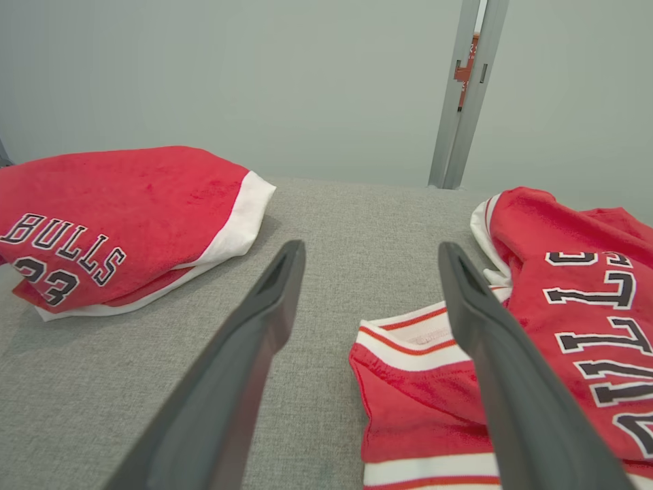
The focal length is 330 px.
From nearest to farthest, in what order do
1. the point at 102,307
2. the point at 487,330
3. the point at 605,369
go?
the point at 487,330 < the point at 605,369 < the point at 102,307

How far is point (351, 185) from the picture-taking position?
0.432 m

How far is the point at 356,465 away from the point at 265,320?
0.130m

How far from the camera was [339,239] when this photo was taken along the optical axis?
314 mm

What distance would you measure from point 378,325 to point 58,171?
0.850ft

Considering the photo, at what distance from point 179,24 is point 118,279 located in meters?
0.579

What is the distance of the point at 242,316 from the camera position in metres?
0.081

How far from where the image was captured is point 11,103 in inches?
27.93

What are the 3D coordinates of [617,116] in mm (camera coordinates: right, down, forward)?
(596, -264, 601)

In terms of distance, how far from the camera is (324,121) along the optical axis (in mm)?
673

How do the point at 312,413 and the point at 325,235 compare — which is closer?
the point at 312,413

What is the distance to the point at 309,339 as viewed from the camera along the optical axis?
0.223 metres

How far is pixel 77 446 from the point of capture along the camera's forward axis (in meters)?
0.178

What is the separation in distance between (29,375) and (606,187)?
3.181 feet

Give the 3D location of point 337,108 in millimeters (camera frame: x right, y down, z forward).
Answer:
(23, -274, 656)

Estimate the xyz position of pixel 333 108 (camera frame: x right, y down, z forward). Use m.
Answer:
(0.015, -0.274, 0.657)

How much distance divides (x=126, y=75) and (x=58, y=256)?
61.3cm

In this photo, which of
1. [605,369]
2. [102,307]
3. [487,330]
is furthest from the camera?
[102,307]

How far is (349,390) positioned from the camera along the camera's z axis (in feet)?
0.640

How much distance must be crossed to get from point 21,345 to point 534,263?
34.4 centimetres

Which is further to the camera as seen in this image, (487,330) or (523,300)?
(523,300)

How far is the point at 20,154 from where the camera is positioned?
777 millimetres

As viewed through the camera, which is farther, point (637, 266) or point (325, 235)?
point (325, 235)
